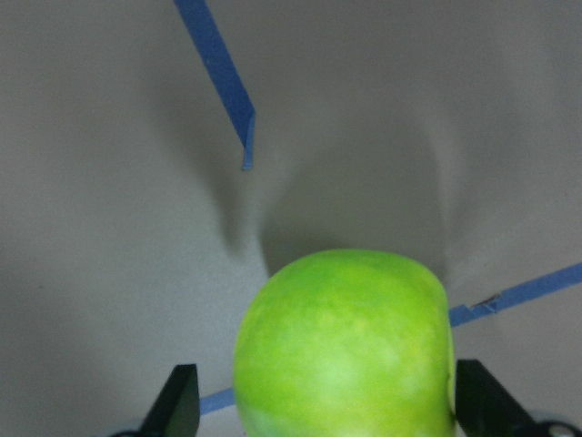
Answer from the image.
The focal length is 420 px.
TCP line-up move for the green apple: 3 mm to the right, then 27 mm up
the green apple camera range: 118 mm
